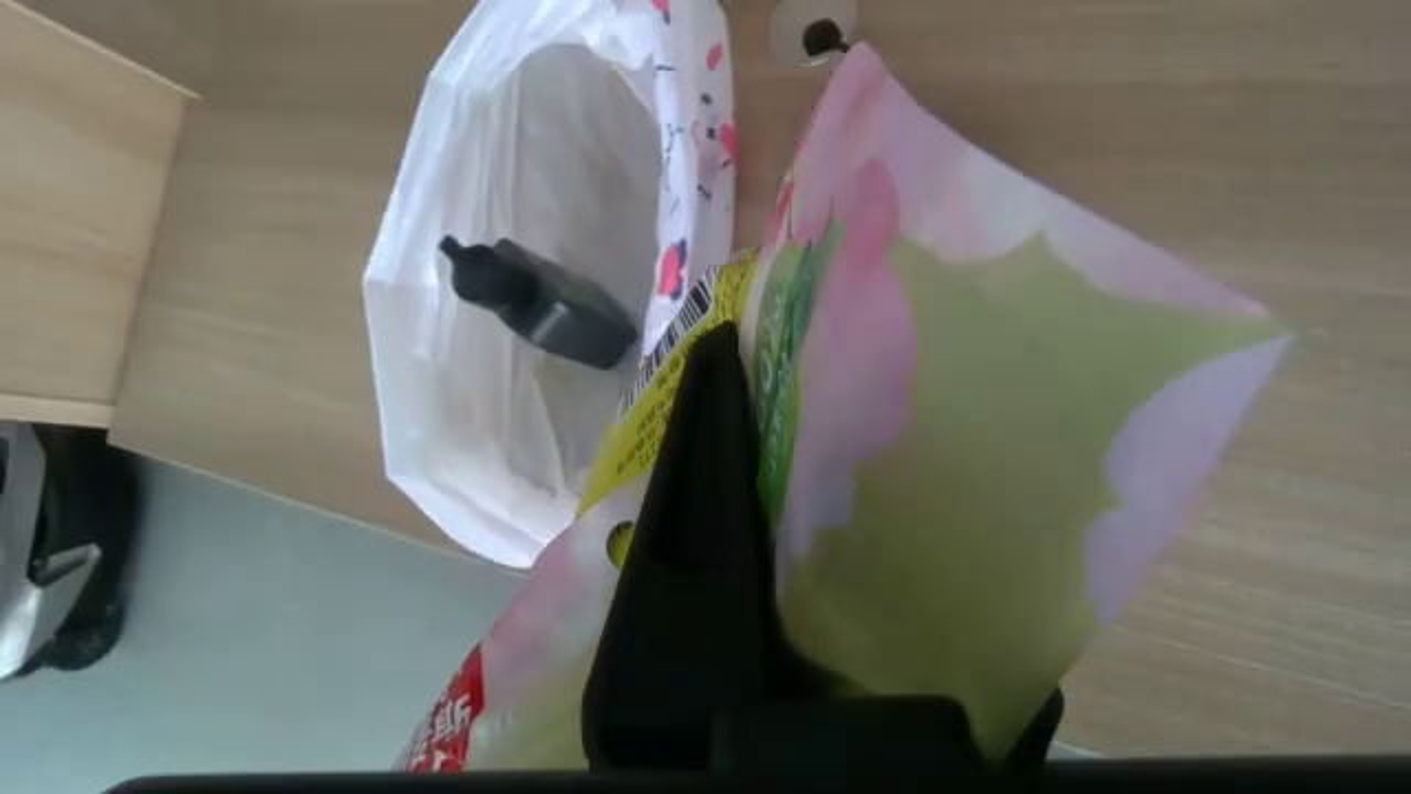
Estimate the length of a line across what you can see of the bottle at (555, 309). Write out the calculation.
Physical size ≈ 12.5 cm
Edge pixels: (443, 253), (628, 346)
Size in the image = √((628 - 443)² + (346 - 253)²) = 207 px
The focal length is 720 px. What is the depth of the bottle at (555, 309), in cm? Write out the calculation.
Depth = focal length · physical size / size in the image = 720 · 12.5 / 207 = 43.5 cm
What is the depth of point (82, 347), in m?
0.615
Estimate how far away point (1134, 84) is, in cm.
39.0
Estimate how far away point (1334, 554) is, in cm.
33.1
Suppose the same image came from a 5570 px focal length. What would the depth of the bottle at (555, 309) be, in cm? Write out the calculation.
Depth = focal length · physical size / size in the image = 5570 · 12.5 / 207 = 336.4 cm
